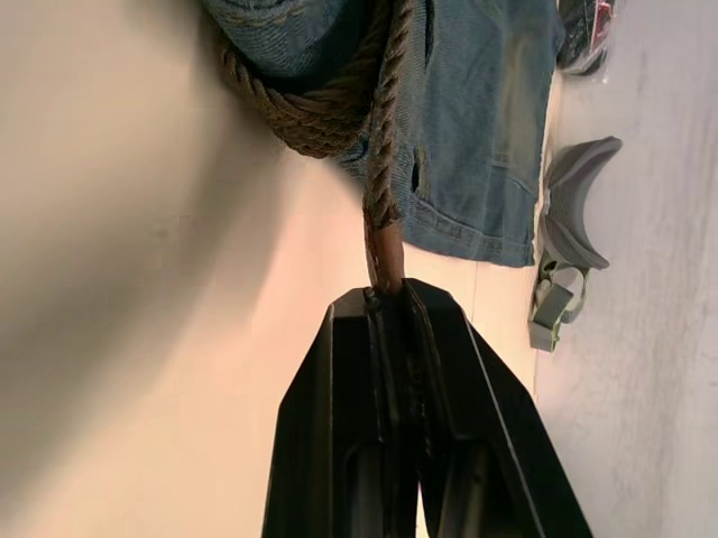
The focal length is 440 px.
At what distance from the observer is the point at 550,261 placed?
570 millimetres

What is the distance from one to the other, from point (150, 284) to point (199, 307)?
0.058ft

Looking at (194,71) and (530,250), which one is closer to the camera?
(194,71)

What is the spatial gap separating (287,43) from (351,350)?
0.278ft

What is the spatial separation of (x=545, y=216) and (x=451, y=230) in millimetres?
321

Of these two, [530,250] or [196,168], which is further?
[530,250]

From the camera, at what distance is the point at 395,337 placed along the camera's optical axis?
0.242 feet

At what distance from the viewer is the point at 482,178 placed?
322mm

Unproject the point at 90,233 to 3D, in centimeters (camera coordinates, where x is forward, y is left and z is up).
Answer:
(10.4, 6.5, 0.8)

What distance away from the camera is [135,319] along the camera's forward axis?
0.379 ft

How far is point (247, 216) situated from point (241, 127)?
29 millimetres

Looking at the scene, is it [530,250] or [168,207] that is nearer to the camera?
[168,207]

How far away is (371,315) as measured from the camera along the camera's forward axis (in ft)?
0.25

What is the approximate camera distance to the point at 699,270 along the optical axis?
56.9 cm

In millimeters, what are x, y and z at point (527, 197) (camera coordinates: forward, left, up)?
(428, -165, 66)

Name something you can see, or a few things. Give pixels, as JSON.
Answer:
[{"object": "grey headset", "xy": [579, 202]}]

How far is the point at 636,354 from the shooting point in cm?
60.9

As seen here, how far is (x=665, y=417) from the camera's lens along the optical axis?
1.995ft
